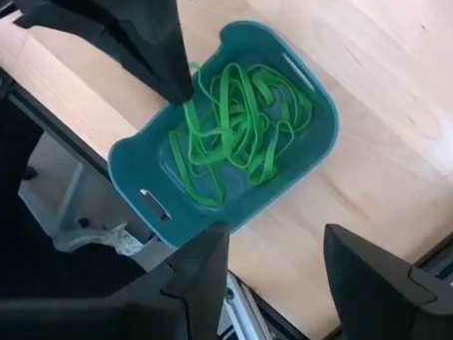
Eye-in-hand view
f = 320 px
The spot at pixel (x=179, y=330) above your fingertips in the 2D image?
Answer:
No.
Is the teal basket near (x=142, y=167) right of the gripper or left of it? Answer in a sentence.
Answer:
I'd say left.
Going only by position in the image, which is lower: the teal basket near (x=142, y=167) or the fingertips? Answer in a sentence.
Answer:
In the image, the fingertips appear lower than the teal basket near (x=142, y=167).
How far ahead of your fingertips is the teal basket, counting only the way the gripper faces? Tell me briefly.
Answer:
The teal basket: 6.0 inches.
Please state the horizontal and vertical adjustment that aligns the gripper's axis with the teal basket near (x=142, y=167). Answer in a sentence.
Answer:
Go 3.8 inches to the left and 1.1 inches down.
